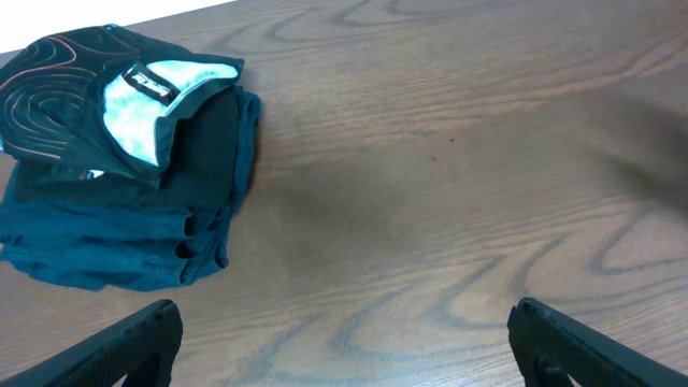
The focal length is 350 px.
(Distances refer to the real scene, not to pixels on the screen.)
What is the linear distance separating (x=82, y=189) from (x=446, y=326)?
1.321ft

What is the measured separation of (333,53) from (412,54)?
0.392ft

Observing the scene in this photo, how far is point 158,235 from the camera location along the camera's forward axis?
0.35 meters

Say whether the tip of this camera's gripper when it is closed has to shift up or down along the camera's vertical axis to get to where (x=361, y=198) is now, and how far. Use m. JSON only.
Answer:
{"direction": "up", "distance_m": 0.028}

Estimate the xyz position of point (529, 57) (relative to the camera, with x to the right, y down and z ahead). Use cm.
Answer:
(27.4, -20.5, 51.9)

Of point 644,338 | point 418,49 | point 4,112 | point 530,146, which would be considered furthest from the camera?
point 418,49

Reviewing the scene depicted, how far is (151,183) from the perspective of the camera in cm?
33.9

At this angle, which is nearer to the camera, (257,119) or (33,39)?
(257,119)

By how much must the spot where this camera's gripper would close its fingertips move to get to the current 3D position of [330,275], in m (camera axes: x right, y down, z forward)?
(-0.017, 0.060, 0.308)

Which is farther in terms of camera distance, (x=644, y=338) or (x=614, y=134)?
(x=614, y=134)

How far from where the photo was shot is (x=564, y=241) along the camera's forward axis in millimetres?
409

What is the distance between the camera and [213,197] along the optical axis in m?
0.38

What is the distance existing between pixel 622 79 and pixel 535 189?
0.774 ft

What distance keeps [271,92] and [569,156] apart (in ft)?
1.36

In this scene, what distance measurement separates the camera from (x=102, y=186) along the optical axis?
34.5 centimetres

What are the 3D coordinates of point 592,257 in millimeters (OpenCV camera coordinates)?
(286, 74, 401)

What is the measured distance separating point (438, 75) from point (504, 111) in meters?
0.11

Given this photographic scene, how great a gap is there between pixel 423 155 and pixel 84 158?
0.38 metres

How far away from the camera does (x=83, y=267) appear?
1.244 feet

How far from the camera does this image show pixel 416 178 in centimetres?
44.8

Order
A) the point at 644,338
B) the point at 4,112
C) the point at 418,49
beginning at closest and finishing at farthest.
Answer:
the point at 4,112 < the point at 644,338 < the point at 418,49

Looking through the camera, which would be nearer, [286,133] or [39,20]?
[286,133]

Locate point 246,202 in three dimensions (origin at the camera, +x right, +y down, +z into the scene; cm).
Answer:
(-12.6, 1.1, 44.2)

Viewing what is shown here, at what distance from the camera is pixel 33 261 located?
1.274 ft

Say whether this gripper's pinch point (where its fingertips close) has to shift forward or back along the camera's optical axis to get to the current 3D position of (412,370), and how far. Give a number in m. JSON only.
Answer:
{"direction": "forward", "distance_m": 0.267}

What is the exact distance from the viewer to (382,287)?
1.300 ft

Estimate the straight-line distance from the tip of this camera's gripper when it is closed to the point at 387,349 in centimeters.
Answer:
30.9
